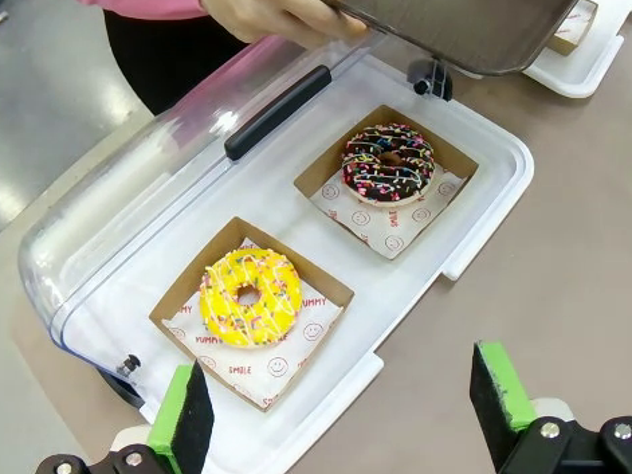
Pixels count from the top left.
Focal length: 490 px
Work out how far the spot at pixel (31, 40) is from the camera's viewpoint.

About 2223 millimetres

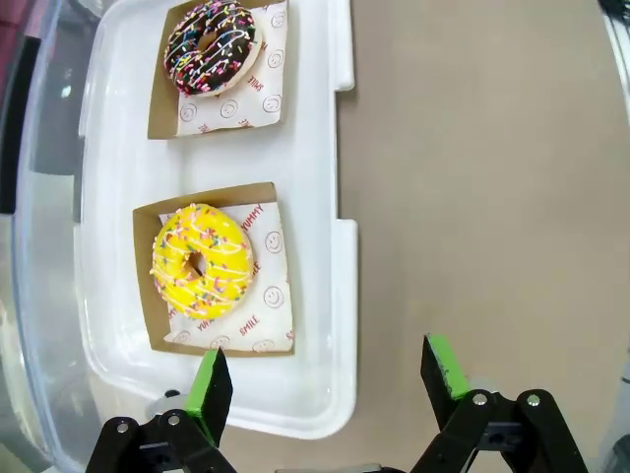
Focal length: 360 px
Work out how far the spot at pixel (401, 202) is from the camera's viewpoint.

About 267 millimetres

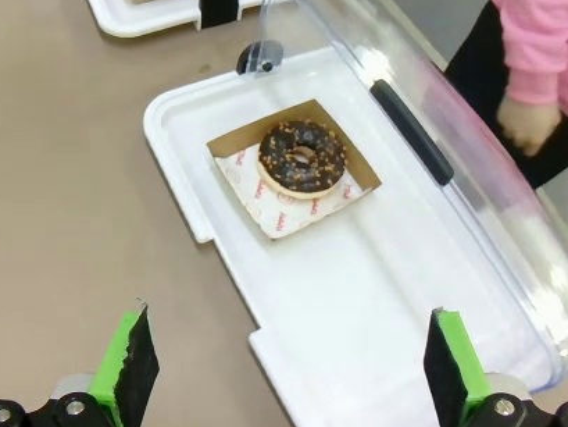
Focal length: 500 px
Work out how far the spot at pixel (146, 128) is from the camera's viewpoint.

About 513 millimetres

